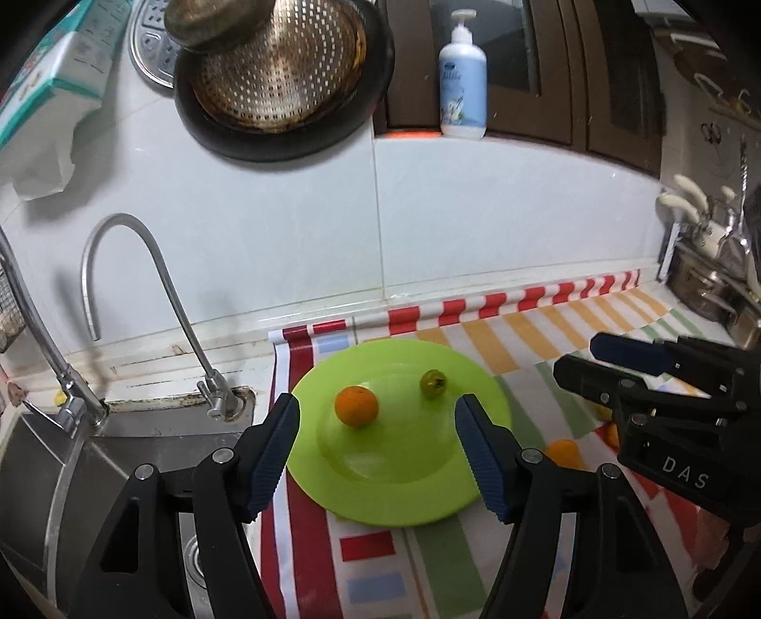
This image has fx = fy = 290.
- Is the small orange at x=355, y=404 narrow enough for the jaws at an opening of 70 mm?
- Yes.
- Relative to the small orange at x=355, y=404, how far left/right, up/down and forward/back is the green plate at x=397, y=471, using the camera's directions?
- 37 mm to the right, 54 mm down and 26 mm back.
